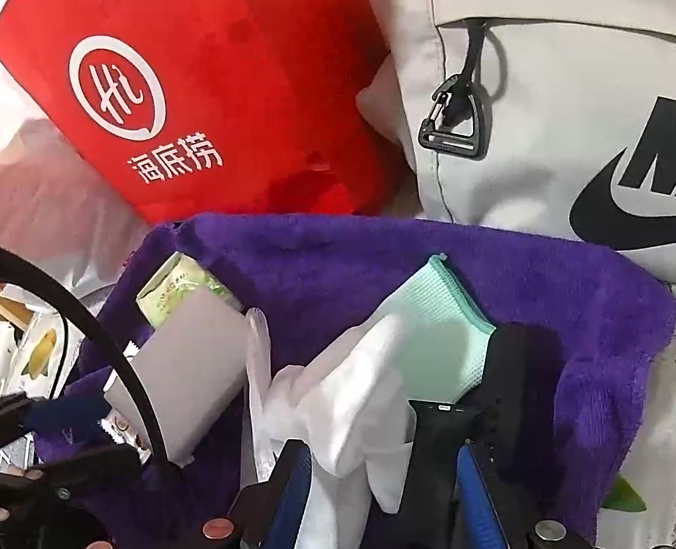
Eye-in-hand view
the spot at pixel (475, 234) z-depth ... 191 millimeters
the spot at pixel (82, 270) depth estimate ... 343 millimeters
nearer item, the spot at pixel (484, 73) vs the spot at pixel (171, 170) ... The spot at pixel (484, 73)
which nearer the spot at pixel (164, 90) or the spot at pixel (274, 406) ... The spot at pixel (274, 406)
